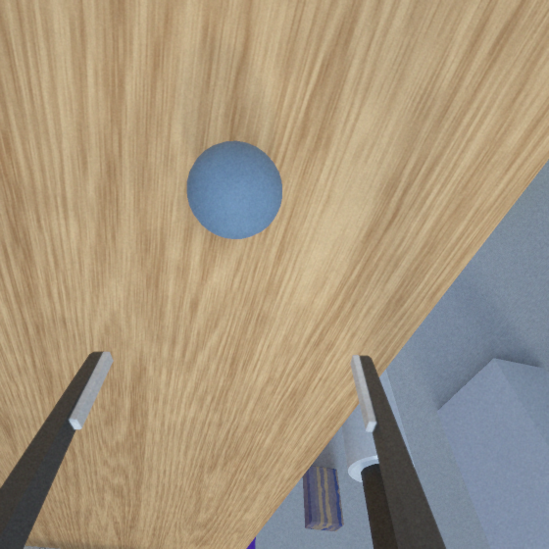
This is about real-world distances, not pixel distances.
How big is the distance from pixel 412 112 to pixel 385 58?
0.034m

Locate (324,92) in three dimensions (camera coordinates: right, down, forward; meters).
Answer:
(0.029, -0.105, 0.194)

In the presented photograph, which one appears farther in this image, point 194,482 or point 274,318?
point 194,482

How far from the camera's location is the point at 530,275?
1031 millimetres

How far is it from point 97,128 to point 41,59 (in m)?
0.041

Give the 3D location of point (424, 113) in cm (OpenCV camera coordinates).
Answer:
(8.9, -9.6, 20.0)

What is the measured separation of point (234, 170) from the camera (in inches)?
6.85

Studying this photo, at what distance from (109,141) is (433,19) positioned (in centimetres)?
19.6

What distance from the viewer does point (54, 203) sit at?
0.785ft

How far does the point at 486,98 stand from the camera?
195 mm

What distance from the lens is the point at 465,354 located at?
126.4 centimetres

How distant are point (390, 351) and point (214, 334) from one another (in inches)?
6.89

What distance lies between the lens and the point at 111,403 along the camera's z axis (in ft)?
1.310

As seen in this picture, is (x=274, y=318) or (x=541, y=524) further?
(x=541, y=524)

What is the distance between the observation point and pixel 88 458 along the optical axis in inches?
19.31

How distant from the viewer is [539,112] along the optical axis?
0.199 m

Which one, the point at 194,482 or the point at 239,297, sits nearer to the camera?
the point at 239,297
